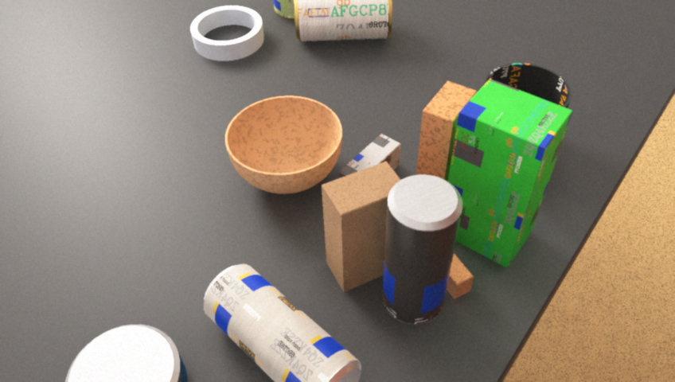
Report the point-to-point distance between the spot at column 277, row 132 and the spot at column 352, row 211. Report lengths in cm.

22.2

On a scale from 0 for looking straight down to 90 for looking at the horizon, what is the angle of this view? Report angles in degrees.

42

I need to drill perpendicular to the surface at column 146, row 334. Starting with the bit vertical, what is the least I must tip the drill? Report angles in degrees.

0

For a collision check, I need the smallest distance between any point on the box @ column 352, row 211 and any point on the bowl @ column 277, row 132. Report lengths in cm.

6.7

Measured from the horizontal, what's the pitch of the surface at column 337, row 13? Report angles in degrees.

59

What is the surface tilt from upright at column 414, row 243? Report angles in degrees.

0

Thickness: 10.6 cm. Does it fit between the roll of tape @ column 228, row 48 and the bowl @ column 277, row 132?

yes

